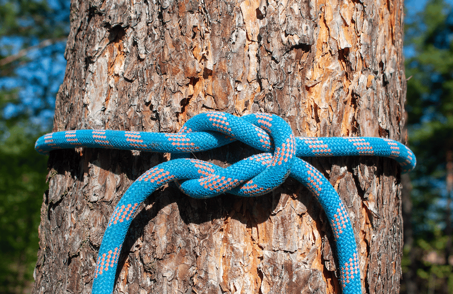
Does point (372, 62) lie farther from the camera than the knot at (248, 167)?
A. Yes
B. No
A
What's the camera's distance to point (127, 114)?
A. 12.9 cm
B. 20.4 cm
B
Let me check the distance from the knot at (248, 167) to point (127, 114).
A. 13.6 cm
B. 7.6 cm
B
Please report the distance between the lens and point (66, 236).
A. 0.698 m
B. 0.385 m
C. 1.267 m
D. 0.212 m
D
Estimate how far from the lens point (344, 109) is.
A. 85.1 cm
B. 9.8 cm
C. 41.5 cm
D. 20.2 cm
D
